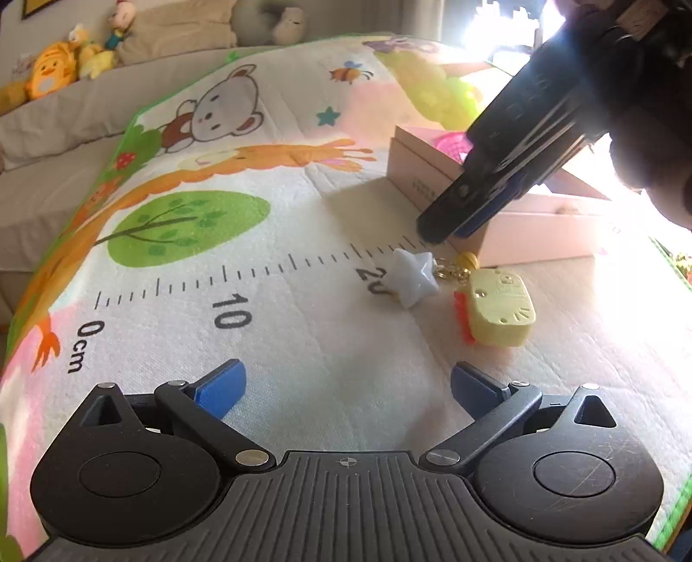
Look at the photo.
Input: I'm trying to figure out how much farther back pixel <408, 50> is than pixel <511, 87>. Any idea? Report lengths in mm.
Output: approx. 450 millimetres
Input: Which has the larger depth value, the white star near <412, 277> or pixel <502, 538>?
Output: the white star near <412, 277>
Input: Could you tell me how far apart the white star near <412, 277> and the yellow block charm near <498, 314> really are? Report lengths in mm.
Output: approx. 58 millimetres
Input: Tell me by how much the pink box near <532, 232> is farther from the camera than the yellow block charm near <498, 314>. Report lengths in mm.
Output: approx. 71 millimetres
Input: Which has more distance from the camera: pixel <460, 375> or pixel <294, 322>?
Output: pixel <294, 322>
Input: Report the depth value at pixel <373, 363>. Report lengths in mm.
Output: approx. 170 millimetres
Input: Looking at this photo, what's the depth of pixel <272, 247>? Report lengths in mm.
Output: approx. 248 millimetres
